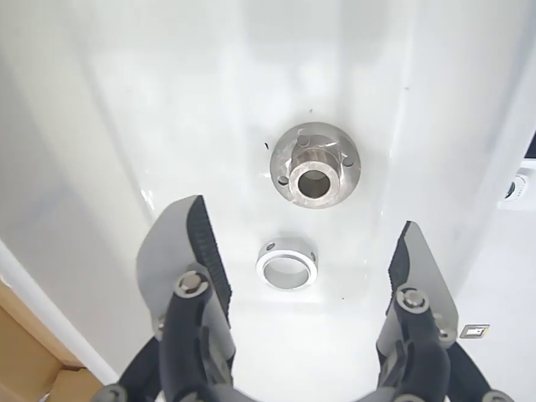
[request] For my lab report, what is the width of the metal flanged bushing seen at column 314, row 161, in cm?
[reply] roughly 5.5 cm
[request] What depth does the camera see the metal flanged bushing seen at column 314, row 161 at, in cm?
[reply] roughly 15.8 cm
